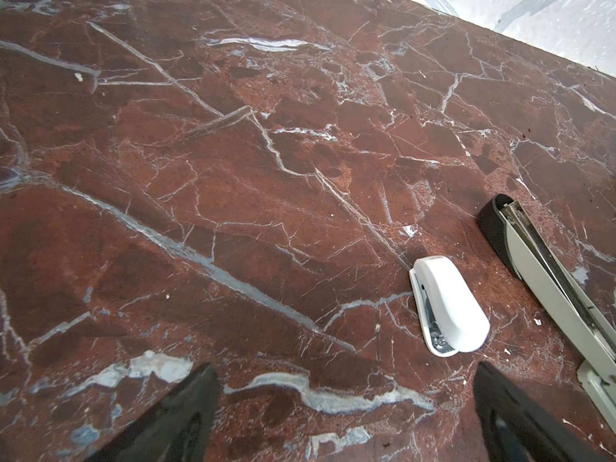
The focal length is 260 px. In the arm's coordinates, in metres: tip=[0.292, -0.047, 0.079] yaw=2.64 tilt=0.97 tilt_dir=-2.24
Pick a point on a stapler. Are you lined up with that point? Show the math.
Stapler: pixel (543, 276)
Where the gripper would land if it went straight down: (312, 378)
Error right in the picture ≈ 0.172 m
Error up in the picture ≈ 0.065 m
Picture right, in the arm's axes = (cos(yaw), sin(yaw)) = (cos(2.64), sin(2.64)) = (-0.877, 0.481)
Picture up, in the arm's axes = (-sin(yaw), cos(yaw)) = (-0.481, -0.877)
Move = error right * picture right + error up * picture up = 0.172 * (-0.877, 0.481) + 0.065 * (-0.481, -0.877) = (-0.182, 0.026) m
New position = tip + move = (0.292, -0.047) + (-0.182, 0.026) = (0.110, -0.021) m
Length of the move = sqrt((-0.182)^2 + 0.026^2) = 0.184 m
Lined up (within 0.02 m)? 0.184 >= 0.02, so no
